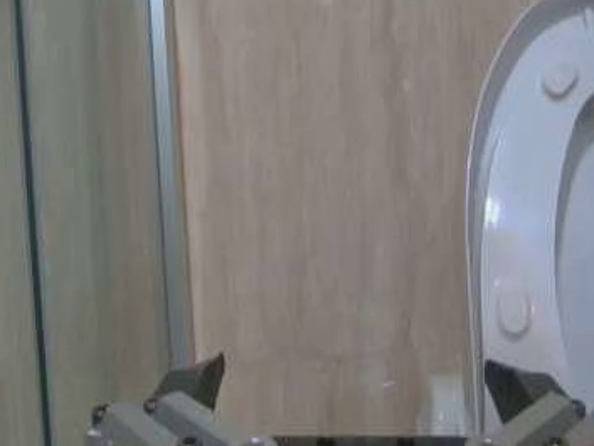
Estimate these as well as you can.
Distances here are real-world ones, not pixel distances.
Measured point to point, the spot at (251, 174) and the spot at (278, 22) are 0.20 m apart.
In terms of distance to the camera, between the spot at (271, 49) and the spot at (579, 229) the larger belongs to the spot at (271, 49).
The segment joining the spot at (265, 5) and the spot at (271, 49) has a length of 0.06 m.
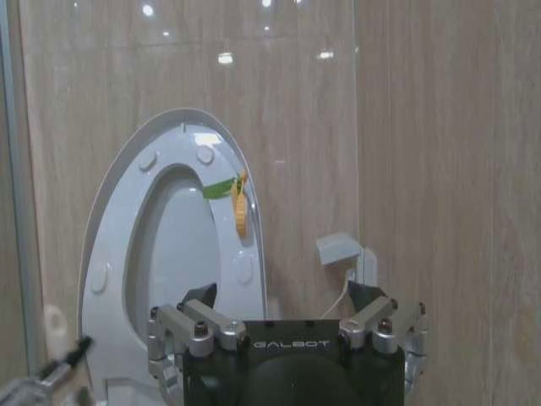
Measured point to point, the spot at (331, 150) and the spot at (409, 264) are 0.43 m apart.
In terms of distance to the camera, between the spot at (482, 358) and the spot at (117, 134) the larger belongs to the spot at (117, 134).
The segment joining the spot at (86, 314) and the spot at (482, 358) has a length of 0.67 m.
